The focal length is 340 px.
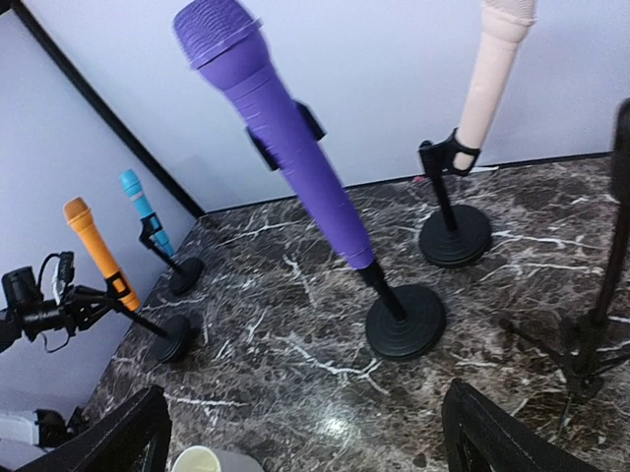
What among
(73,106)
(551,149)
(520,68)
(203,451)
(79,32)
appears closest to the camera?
(203,451)

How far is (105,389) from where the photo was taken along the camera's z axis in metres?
0.685

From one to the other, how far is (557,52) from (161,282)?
1018mm

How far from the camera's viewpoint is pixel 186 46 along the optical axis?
0.157 meters

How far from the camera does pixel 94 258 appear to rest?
52.2 cm

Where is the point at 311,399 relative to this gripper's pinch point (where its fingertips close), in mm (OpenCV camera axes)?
(7, 166, 323)

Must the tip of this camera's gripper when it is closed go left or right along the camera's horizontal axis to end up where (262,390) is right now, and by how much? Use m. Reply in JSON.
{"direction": "left", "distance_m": 0.065}

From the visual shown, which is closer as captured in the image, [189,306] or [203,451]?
[203,451]

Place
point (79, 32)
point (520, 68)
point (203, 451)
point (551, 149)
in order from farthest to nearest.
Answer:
point (79, 32) → point (551, 149) → point (520, 68) → point (203, 451)

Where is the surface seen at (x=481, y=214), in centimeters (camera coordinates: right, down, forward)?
(25.8, -3.3, 44.8)

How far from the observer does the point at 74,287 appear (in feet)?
1.724

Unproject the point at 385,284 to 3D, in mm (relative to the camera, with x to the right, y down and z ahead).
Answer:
(86, 51, 356)

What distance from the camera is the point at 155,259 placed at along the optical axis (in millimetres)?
961

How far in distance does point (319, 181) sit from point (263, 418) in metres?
0.367

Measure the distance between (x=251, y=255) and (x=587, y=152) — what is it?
69.7 centimetres

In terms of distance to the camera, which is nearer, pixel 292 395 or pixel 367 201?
pixel 292 395

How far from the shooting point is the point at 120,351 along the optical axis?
76.9 centimetres

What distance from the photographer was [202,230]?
96.0 centimetres

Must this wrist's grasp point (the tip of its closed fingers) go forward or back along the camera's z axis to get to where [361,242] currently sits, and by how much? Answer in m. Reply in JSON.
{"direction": "forward", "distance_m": 0.173}

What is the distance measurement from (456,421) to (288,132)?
175 millimetres

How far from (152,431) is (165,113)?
2.775 feet

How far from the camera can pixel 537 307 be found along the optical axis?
1.078 ft

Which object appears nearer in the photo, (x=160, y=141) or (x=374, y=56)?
(x=374, y=56)

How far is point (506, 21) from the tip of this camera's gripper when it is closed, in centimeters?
29.3

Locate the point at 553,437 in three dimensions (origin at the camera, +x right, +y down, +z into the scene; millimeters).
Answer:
(244, 197, 229)

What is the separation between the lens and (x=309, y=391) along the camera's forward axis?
0.428 m

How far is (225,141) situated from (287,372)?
1.814 feet
